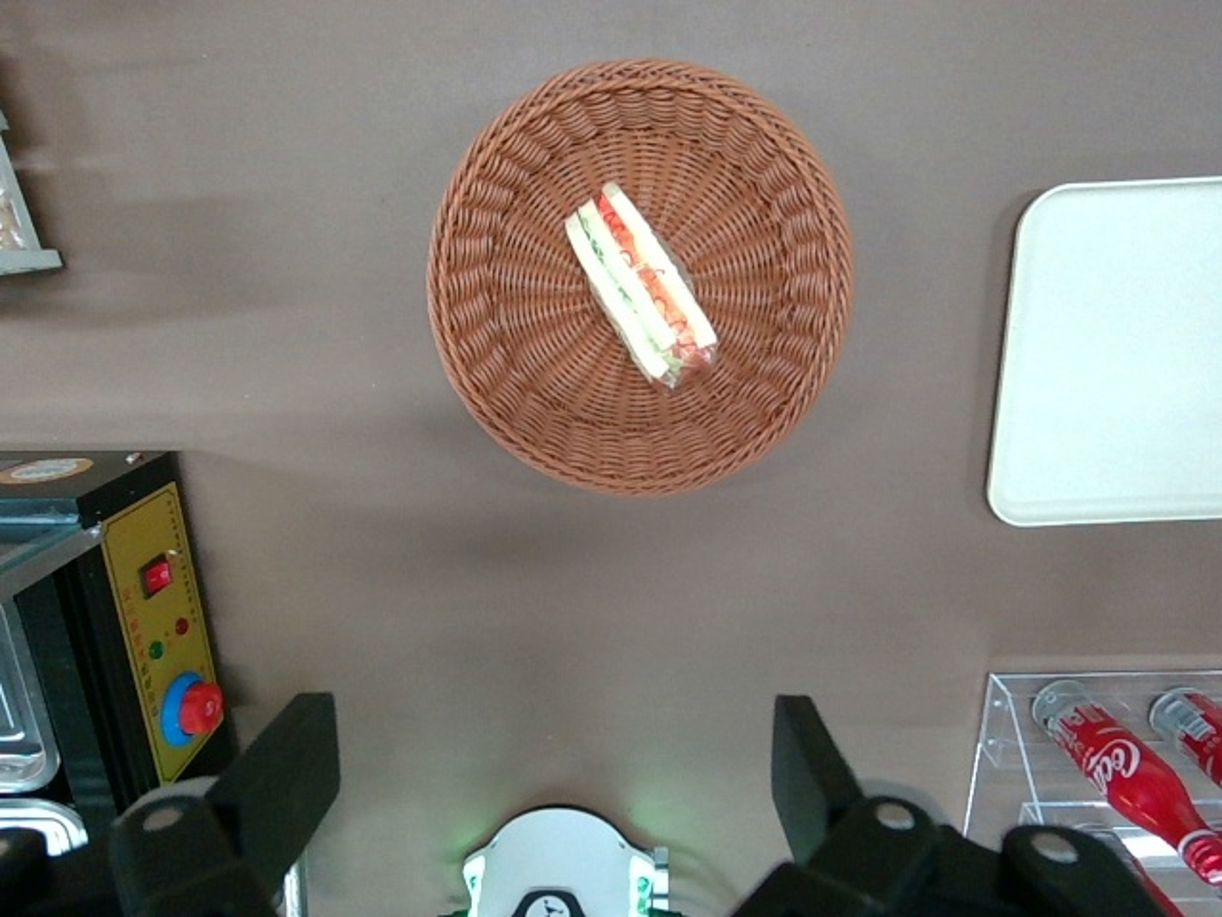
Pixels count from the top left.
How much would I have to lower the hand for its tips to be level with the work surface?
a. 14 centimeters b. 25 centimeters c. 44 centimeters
c
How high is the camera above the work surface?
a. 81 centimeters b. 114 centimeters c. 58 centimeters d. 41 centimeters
c
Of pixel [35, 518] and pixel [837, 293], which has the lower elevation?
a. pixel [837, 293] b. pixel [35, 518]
a
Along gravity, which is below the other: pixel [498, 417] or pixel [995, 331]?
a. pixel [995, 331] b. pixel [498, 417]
a
